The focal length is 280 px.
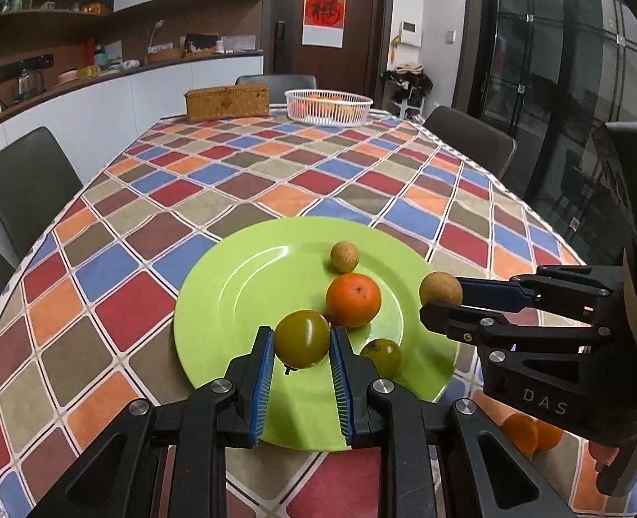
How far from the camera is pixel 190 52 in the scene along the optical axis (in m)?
1.29

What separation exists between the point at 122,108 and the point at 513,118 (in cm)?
233.7

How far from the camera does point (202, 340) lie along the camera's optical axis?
17.0 centimetres

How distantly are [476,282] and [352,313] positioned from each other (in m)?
0.09

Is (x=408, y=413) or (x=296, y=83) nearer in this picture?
(x=408, y=413)

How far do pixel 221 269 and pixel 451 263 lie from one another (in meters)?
0.24

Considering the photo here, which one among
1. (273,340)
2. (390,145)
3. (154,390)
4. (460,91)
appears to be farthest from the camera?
(460,91)

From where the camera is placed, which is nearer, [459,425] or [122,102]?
[459,425]

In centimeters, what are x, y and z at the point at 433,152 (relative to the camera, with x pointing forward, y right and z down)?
(61.7, 29.1, -26.5)

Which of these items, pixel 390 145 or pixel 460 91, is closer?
pixel 390 145

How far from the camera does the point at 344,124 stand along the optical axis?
2.300ft

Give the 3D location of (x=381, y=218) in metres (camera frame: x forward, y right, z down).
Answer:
(0.339, 0.079, -0.051)

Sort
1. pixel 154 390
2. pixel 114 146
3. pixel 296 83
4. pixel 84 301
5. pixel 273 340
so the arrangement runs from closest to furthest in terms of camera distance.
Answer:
1. pixel 273 340
2. pixel 154 390
3. pixel 84 301
4. pixel 296 83
5. pixel 114 146

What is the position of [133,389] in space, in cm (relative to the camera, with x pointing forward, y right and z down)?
(14.7, -12.9, 9.2)

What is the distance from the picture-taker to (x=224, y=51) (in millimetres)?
1433

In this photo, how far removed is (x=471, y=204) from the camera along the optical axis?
0.41 meters

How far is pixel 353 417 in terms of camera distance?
0.07 m

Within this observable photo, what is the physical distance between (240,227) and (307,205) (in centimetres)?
9.2

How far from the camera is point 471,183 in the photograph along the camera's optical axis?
49.5 cm

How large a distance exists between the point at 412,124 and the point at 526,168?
3.170 ft

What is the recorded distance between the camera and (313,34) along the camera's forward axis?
65.72 inches

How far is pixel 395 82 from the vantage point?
1721mm
